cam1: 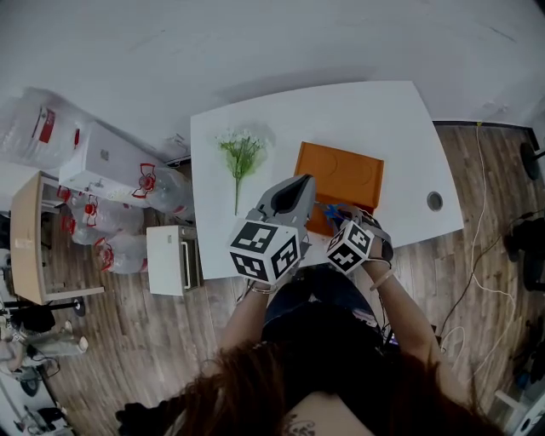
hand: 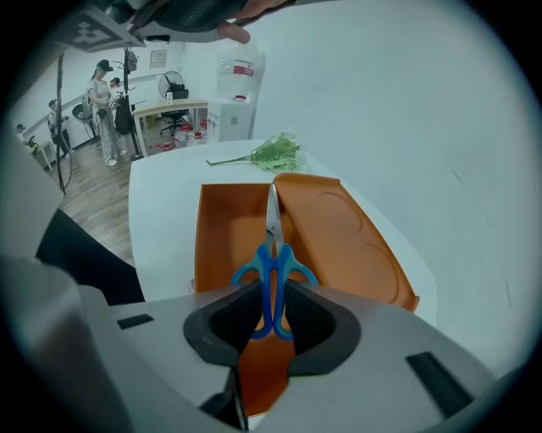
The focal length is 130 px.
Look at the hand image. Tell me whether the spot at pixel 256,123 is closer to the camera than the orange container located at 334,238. nope
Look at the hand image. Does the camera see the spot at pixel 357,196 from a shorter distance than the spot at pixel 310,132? yep
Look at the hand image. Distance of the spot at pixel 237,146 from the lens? 36.3 cm
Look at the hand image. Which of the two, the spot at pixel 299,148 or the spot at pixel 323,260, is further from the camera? the spot at pixel 299,148
